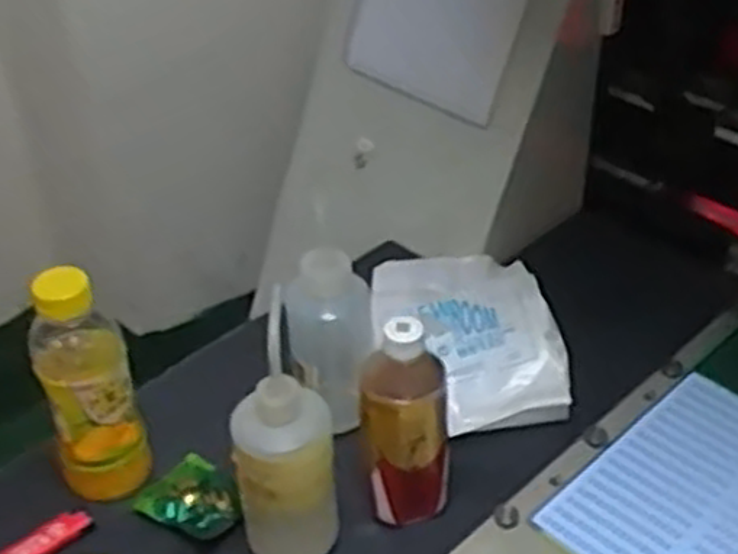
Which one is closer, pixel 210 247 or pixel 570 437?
pixel 570 437

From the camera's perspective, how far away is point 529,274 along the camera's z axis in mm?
1051

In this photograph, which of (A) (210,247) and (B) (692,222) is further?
(A) (210,247)

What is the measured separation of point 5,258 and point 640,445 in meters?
1.318

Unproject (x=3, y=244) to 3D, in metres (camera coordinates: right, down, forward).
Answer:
(-0.646, -0.057, 1.828)

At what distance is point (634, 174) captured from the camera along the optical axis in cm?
126.0

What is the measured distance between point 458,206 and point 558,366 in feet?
0.983

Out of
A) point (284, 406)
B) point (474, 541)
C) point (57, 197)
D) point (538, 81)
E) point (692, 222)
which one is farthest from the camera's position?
point (57, 197)

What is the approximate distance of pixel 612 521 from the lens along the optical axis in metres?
0.813

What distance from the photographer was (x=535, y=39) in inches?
40.16

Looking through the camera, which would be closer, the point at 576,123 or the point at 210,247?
the point at 576,123

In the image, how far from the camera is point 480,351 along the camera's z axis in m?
0.923

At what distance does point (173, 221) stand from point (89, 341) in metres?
1.027

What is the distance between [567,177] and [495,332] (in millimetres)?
322

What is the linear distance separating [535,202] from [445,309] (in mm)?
257

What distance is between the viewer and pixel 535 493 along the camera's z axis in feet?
2.745

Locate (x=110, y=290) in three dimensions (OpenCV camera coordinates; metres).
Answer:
(-0.473, 0.025, 1.884)

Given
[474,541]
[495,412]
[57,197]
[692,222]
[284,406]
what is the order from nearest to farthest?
[284,406]
[474,541]
[495,412]
[692,222]
[57,197]

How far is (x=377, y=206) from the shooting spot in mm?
1208

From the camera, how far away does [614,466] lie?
857mm

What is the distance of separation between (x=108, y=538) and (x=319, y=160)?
1.903 feet

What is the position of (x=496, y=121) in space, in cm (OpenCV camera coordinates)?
(13.6, -16.6, 108.5)

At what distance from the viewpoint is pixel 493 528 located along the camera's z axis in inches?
32.00
